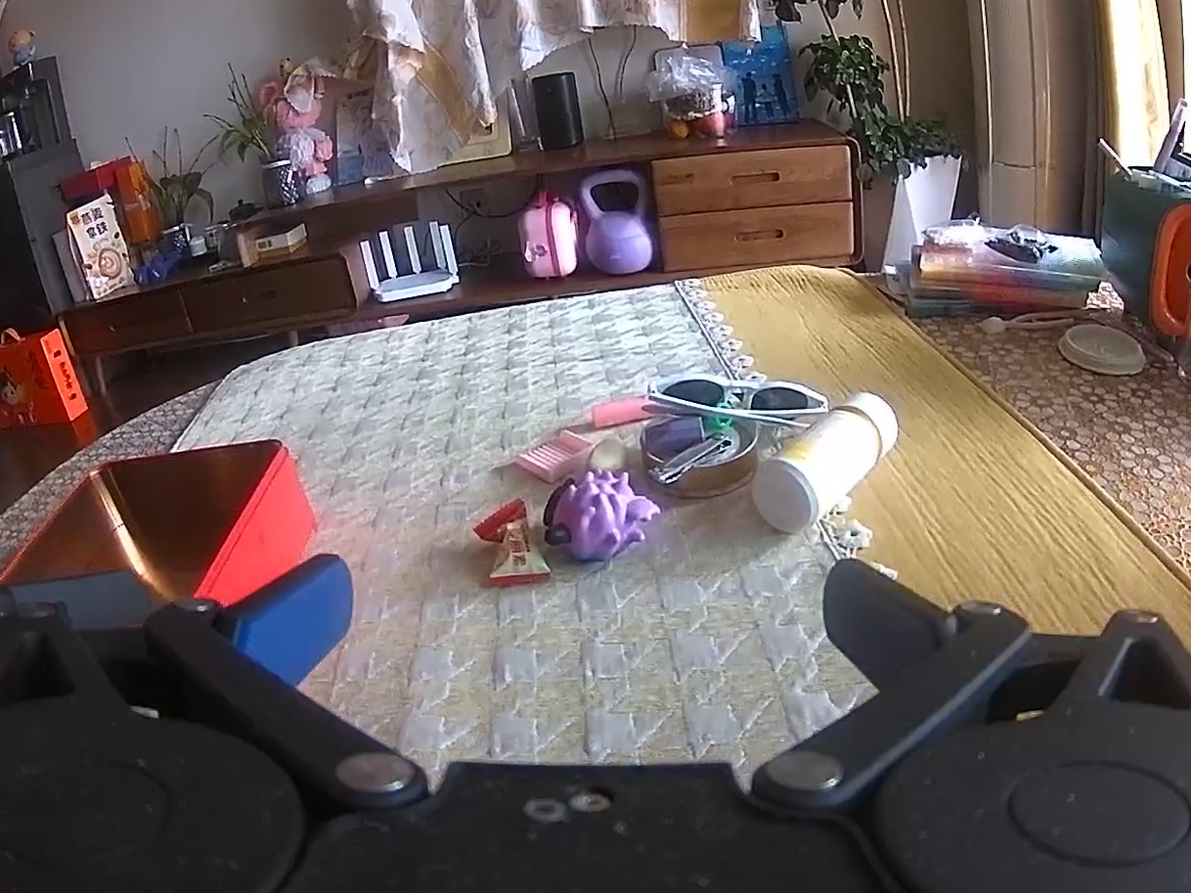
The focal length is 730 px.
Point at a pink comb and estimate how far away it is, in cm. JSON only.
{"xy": [560, 456], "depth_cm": 50.2}
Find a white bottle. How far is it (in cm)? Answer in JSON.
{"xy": [816, 473], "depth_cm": 37.3}
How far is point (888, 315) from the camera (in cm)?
64.2
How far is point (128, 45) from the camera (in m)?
1.89
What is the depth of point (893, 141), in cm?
161.9
